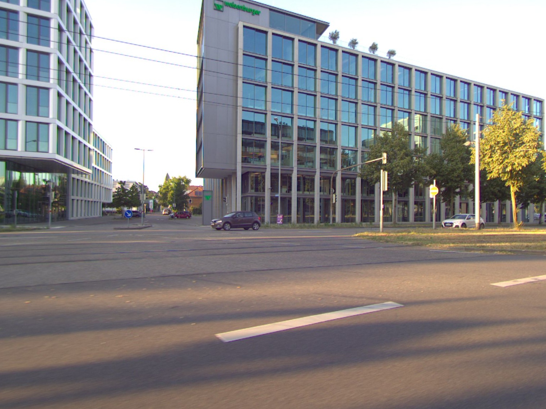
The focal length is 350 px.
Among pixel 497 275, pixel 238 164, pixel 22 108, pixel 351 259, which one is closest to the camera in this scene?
pixel 497 275

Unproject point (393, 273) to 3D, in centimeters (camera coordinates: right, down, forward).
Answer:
(256, 142, 772)

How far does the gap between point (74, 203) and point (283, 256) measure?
61434 mm

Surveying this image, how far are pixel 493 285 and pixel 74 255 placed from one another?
942cm

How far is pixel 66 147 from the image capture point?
129 feet

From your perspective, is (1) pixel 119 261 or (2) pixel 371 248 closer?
(1) pixel 119 261

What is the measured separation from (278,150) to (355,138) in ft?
70.9

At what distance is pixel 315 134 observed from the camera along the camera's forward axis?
164ft

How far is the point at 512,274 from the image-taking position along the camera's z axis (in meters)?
8.08

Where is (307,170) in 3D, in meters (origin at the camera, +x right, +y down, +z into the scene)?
(4.77, -4.58, 49.59)

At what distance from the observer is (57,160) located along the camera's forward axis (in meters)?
37.0

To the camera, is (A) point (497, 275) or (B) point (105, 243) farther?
(B) point (105, 243)

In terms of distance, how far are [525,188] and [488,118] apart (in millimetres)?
30841

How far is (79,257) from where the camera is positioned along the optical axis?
858cm

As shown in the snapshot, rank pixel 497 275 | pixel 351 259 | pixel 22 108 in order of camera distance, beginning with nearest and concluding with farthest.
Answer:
pixel 497 275 → pixel 351 259 → pixel 22 108

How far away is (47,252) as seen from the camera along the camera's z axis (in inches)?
365

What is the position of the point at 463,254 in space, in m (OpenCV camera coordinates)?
(5.74, 1.46, 11.10)

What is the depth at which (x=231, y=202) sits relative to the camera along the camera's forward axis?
4791cm

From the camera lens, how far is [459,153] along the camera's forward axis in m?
45.1

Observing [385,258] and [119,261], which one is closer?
[119,261]

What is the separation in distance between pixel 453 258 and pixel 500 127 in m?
26.4

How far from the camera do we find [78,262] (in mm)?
7765

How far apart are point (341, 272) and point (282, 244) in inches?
200
